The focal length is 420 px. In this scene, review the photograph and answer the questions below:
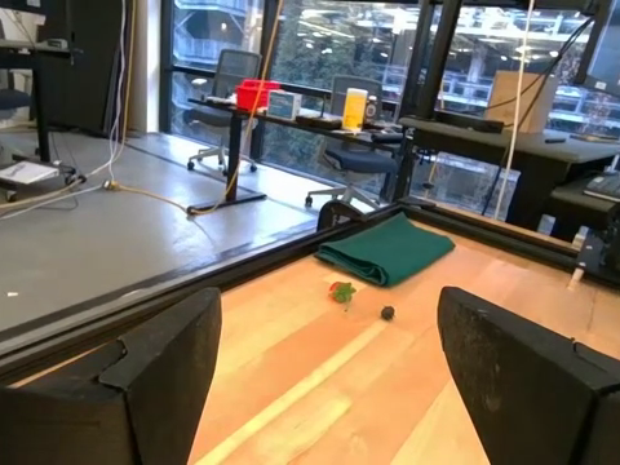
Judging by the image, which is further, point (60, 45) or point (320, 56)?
point (320, 56)

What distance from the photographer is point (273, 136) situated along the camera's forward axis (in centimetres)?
391.9

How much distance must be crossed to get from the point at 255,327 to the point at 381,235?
0.32 m

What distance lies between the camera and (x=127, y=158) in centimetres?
386.2

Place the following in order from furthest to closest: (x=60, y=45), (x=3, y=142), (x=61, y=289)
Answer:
1. (x=3, y=142)
2. (x=60, y=45)
3. (x=61, y=289)

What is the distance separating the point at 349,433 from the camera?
1.021 feet

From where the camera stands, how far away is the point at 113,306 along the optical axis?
379 mm

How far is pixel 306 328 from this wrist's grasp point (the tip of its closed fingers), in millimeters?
327

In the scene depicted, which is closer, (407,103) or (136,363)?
(136,363)

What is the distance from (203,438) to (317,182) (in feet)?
11.86

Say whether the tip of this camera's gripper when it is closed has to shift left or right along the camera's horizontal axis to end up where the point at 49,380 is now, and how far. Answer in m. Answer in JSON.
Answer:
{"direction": "left", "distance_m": 0.045}

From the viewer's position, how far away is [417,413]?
1.121 feet

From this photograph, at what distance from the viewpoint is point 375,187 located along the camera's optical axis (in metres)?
3.50

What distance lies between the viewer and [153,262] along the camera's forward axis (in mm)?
2188

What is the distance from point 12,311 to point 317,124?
66.08 inches

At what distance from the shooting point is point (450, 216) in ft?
2.75

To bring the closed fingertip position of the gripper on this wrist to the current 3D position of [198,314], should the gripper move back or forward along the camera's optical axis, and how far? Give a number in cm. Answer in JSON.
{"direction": "back", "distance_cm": 2.1}

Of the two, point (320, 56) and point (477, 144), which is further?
point (320, 56)

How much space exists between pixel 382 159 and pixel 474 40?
1.11 m

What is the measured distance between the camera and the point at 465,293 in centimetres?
10.1

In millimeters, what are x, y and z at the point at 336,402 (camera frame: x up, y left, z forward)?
(-138, -21, 339)

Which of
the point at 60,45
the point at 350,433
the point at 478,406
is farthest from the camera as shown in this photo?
the point at 60,45

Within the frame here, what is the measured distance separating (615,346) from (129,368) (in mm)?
579

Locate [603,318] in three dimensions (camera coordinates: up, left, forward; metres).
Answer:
(-0.111, -0.378, 0.550)

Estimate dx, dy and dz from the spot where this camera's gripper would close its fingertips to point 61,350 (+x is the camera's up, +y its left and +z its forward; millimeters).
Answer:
(-75, 206, 216)

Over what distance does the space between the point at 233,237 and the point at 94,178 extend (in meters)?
1.43

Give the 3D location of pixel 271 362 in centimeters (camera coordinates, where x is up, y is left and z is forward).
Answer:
(-11.6, 3.4, 37.2)
